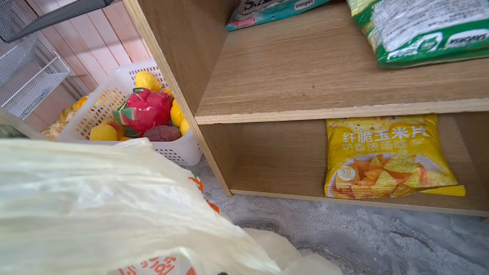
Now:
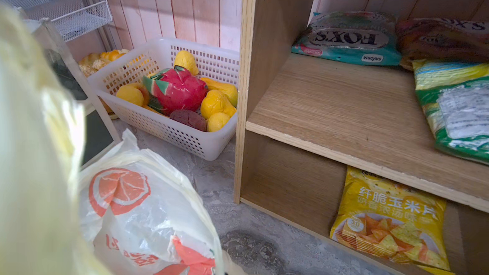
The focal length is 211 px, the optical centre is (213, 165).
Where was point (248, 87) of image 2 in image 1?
[177, 84]
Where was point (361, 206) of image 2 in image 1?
[348, 153]
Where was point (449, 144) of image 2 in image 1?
[387, 58]
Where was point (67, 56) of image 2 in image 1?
[18, 124]
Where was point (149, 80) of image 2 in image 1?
[117, 112]
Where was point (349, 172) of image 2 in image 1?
[329, 123]
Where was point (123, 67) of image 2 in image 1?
[91, 109]
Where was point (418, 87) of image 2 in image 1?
[353, 13]
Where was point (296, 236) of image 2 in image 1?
[295, 207]
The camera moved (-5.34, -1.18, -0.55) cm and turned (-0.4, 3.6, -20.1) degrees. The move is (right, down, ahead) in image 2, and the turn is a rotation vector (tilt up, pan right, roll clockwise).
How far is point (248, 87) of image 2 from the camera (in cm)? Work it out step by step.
Match in image 1: (177, 84)
Lens distortion: small, but non-square pixels can throw off triangulation
Estimated depth ≈ 20.5 cm
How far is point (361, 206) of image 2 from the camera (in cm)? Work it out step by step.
Match in image 1: (348, 153)
Lens distortion: small
Corrected for the turn = (348, 153) rotated by (0.4, -3.6, 20.1) degrees = (327, 195)
Disparity in x = 327 − 361 = -34 px
Pixels from centre = 327 − 213 = 114 px
Depth = (focal length × move right − pixels from centre × move ahead) / disparity = (211 × (-5.34) − 114 × (-0.55)) / (-34) = (-1126.74 − (-62.7)) / (-34) = -1064.04 / (-34) = 31.3 cm
